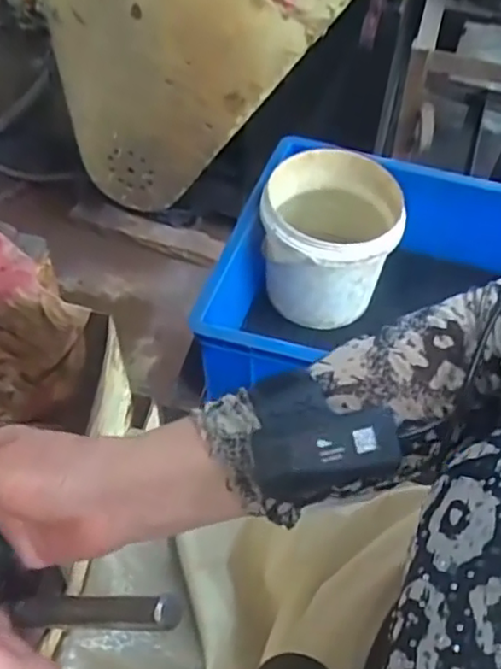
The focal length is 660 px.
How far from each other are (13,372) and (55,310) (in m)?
0.130

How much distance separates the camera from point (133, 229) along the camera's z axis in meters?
1.892

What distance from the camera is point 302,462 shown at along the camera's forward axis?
0.296 metres

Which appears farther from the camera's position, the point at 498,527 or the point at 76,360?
the point at 76,360

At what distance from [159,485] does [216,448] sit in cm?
3.5

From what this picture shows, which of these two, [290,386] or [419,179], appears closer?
[290,386]

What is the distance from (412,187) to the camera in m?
0.836

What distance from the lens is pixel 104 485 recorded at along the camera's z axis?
0.328 m

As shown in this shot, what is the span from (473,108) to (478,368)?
1.938 m

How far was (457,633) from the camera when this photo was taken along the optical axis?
20.3cm

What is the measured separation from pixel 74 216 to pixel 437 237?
1293mm

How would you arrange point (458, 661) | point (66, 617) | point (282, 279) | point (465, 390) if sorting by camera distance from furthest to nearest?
1. point (282, 279)
2. point (66, 617)
3. point (465, 390)
4. point (458, 661)

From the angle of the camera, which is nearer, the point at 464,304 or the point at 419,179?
the point at 464,304

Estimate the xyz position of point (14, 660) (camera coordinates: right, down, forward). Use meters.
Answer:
(-0.103, 0.142, 0.279)

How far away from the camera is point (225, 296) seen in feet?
2.653

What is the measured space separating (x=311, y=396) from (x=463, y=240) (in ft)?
1.987

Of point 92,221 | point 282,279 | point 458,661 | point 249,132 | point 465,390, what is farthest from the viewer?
point 92,221

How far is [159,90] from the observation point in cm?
139.8

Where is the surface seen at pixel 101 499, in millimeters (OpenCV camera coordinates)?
(-75, 83, 327)

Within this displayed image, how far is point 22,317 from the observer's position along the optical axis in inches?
22.13

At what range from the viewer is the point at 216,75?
137.2 centimetres

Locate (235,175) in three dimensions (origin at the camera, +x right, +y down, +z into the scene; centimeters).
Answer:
(-3.7, -40.5, 175.0)

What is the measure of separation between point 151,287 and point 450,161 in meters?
1.116
